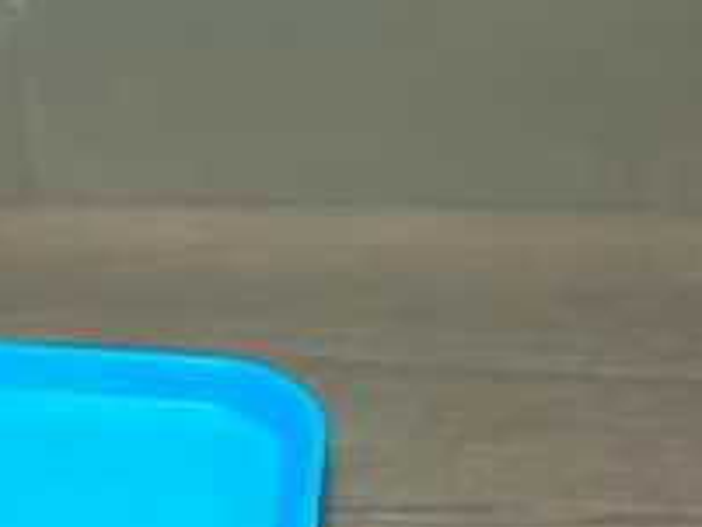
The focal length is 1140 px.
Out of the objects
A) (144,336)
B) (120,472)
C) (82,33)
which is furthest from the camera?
(82,33)

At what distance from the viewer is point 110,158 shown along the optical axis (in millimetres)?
626

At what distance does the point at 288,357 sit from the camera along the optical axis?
0.49 meters

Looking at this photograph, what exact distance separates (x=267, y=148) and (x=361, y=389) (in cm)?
19.5

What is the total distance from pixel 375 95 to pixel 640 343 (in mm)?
191

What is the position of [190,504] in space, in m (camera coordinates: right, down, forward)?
(-0.057, 0.085, 0.397)

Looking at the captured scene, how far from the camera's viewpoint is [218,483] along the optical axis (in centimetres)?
40.8

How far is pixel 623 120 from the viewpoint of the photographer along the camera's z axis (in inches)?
24.23

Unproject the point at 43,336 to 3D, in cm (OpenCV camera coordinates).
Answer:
(-13.9, 3.3, 50.0)

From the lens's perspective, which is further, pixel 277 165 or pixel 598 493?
pixel 277 165

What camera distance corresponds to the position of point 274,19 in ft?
1.94

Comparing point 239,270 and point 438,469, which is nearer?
point 438,469

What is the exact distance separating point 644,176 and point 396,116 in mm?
132

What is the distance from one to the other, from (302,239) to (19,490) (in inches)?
9.43

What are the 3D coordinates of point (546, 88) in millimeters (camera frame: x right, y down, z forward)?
(98, -91, 609)

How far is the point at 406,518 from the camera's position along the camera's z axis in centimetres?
40.0

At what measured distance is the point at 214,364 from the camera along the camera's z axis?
1.473 feet

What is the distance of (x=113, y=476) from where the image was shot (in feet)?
1.34

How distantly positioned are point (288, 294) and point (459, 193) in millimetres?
134

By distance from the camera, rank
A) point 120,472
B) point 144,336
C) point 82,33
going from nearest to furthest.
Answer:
point 120,472
point 144,336
point 82,33

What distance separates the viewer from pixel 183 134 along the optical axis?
619mm

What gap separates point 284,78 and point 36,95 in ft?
0.45

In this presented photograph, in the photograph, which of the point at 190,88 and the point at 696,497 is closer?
the point at 696,497
